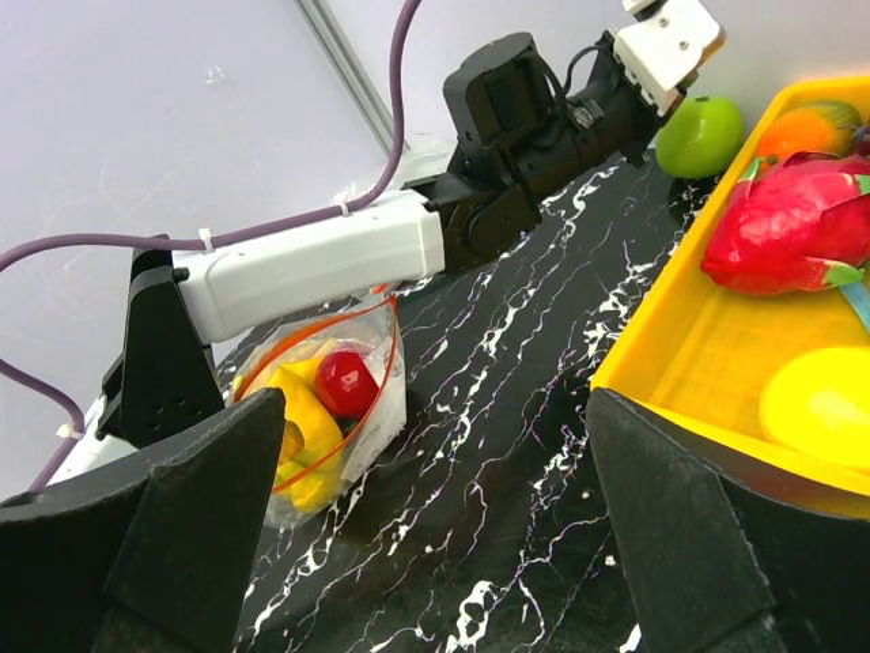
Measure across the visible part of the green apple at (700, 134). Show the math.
True size ≈ 7.5 cm
Edges: (700, 97), (700, 177)
Size in pixels = 177 − 97 = 80 px
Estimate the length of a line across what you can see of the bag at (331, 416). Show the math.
True size ≈ 15.7 cm
Edges: (304, 321), (352, 485)
Size in pixels = √((352 − 304)² + (485 − 321)²) = 171 px
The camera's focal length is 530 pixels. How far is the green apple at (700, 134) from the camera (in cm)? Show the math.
Distance from the camera = focal length × true size / size in pixels = 530 × 7.5 / 80 = 49.7 cm
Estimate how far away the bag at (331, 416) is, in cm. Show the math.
Distance from the camera = focal length × true size / size in pixels = 530 × 15.7 / 171 = 48.7 cm
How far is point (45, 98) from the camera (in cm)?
60.2
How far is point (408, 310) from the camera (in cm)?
62.7
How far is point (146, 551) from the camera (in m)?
0.079
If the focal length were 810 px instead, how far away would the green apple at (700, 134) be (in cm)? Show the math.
Distance from the camera = focal length × true size / size in pixels = 810 × 7.5 / 80 = 75.9 cm
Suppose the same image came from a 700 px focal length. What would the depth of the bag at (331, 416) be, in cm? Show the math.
Distance from the camera = focal length × true size / size in pixels = 700 × 15.7 / 171 = 64.3 cm
